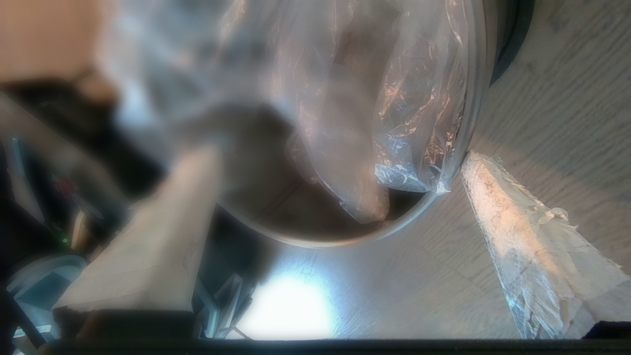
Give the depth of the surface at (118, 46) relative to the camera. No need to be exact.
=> Somewhere near 6 inches.
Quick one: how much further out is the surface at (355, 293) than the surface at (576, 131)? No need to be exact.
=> Estimated 13 inches.
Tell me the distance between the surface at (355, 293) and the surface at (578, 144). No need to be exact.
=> About 19 inches, straight-line.
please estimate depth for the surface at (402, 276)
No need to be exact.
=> The depth is 24 inches.
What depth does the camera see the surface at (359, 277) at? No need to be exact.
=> The depth is 26 inches.
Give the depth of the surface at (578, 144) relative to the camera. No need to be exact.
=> 15 inches or so.
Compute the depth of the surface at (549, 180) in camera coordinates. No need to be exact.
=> Looks like 16 inches.
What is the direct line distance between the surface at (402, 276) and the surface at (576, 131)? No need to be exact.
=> Just about 15 inches.
